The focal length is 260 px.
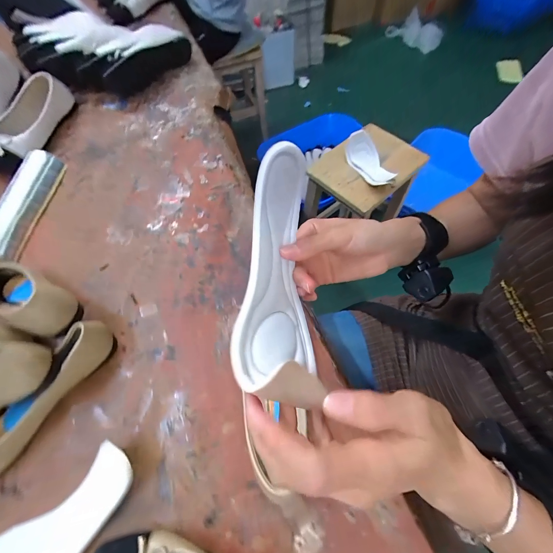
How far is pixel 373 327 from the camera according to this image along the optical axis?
459mm

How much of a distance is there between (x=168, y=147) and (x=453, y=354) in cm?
63.9

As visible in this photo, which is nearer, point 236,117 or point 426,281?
point 426,281

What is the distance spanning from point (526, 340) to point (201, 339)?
1.233ft

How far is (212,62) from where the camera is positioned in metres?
0.954

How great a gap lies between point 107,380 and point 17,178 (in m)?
0.431

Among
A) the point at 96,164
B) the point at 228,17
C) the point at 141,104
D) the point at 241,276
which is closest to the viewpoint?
the point at 241,276

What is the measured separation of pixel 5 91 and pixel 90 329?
24.36 inches

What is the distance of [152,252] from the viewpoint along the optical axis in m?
0.445

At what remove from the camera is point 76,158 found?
0.555 m

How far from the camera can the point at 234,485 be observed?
30.7cm

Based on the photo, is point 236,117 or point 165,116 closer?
point 165,116

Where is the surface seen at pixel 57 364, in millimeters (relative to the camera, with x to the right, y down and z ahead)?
(-276, 111, 325)

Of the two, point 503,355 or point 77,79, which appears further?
point 77,79

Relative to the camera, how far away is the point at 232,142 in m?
0.577

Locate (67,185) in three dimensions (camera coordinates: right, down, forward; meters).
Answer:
(-0.431, -0.188, 0.532)

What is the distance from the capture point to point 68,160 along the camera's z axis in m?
0.554

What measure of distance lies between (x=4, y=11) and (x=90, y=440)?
1022 millimetres

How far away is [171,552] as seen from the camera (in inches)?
10.16

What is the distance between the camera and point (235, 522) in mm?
291

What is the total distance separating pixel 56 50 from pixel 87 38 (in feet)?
0.440

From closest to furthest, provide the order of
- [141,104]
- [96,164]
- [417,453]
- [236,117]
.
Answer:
[417,453], [96,164], [141,104], [236,117]

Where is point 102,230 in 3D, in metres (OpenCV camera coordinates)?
(-0.313, -0.084, 0.464)
